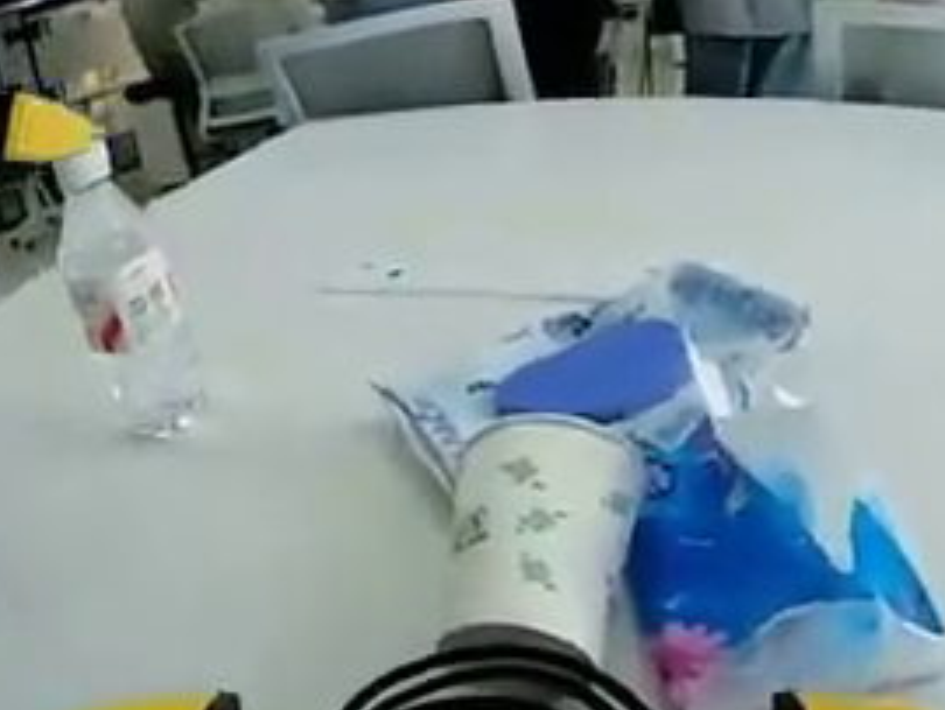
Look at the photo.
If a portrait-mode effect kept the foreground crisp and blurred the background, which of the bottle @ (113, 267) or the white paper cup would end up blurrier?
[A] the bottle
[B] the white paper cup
[A]
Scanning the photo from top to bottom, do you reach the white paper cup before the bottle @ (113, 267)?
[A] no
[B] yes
[A]
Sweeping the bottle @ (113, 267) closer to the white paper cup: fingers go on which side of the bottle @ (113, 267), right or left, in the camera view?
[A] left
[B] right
[A]
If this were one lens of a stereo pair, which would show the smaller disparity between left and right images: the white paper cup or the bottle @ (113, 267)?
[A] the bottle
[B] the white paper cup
[A]
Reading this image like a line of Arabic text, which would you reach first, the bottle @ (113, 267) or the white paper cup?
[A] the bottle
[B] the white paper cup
[B]
